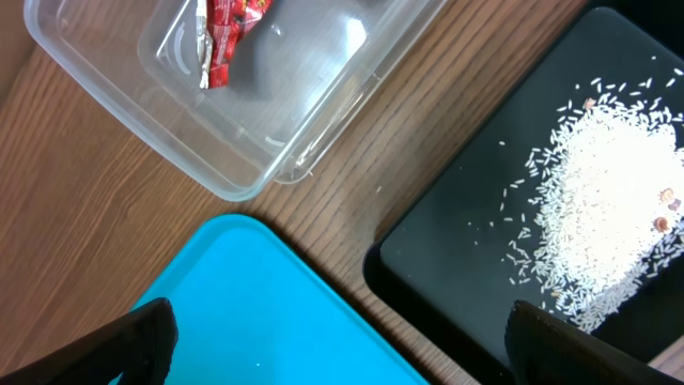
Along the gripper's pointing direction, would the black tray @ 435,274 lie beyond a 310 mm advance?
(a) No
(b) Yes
(a) No
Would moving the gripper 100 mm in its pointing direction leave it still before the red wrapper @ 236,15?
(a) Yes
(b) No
(a) Yes
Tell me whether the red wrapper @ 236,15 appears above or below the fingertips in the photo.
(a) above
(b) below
(a) above
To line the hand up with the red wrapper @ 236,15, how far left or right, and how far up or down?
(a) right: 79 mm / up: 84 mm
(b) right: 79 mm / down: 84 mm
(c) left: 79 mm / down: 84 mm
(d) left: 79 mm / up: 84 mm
(d) left: 79 mm / up: 84 mm
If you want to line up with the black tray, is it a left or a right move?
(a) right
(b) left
(a) right
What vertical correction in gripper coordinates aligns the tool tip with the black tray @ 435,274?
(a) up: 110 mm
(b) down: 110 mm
(b) down: 110 mm
